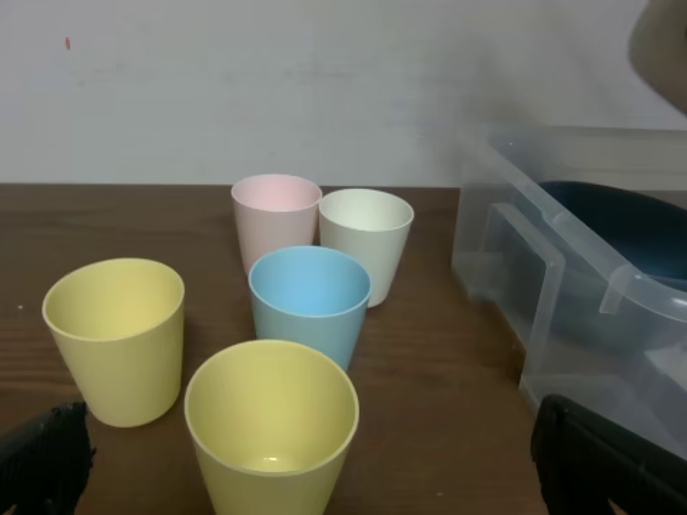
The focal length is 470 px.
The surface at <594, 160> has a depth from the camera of 17 inches.
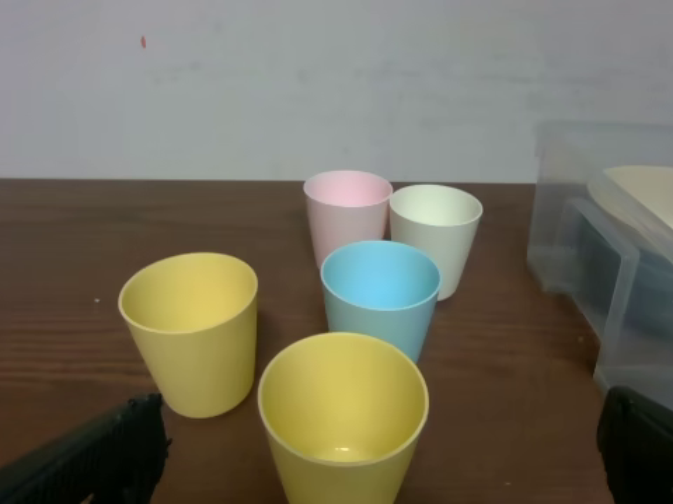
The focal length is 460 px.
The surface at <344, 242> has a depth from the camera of 15 inches.
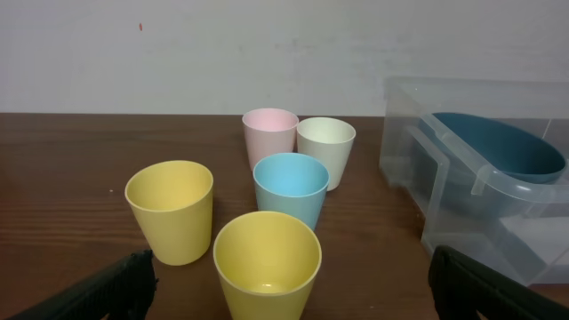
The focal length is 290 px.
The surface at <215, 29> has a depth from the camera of 20 inches.
